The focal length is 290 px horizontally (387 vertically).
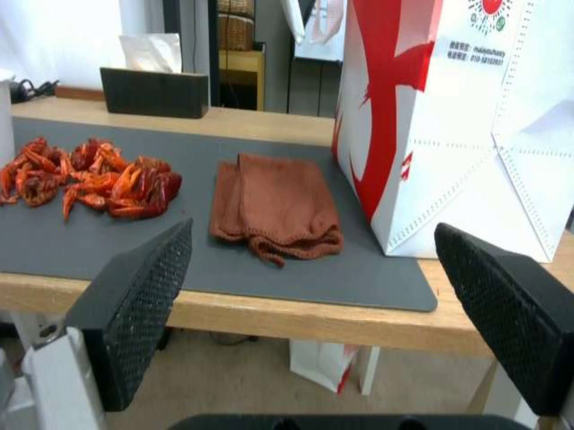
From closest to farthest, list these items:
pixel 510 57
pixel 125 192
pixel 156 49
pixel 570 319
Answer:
pixel 570 319 < pixel 510 57 < pixel 125 192 < pixel 156 49

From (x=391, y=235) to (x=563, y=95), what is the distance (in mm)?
163

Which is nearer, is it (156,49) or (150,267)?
(150,267)

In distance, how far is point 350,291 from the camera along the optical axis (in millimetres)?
264

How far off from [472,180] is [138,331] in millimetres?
297

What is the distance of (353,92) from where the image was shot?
0.408 m

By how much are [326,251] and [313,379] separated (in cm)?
88.6

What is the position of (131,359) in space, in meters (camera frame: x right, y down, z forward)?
(-0.040, 0.028, 0.075)

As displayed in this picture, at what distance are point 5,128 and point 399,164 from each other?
1.668 ft

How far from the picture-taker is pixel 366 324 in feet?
0.795

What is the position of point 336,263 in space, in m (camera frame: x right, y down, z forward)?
(0.051, 0.037, 0.296)

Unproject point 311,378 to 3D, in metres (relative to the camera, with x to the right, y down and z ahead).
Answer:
(0.092, 0.459, 1.076)

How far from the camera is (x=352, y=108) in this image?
0.411m

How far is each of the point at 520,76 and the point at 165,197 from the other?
14.01 inches

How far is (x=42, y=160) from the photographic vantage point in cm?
36.9

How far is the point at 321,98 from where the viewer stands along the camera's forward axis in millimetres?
2734

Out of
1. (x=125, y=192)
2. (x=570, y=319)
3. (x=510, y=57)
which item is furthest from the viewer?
(x=125, y=192)

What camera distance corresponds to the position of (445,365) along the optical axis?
3.847 feet

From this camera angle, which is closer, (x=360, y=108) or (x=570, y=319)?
(x=570, y=319)

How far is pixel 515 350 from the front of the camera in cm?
8.2

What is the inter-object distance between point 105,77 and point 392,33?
25.59 inches

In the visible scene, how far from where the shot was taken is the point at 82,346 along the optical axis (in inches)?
2.55

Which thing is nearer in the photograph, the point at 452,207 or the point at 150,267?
the point at 150,267
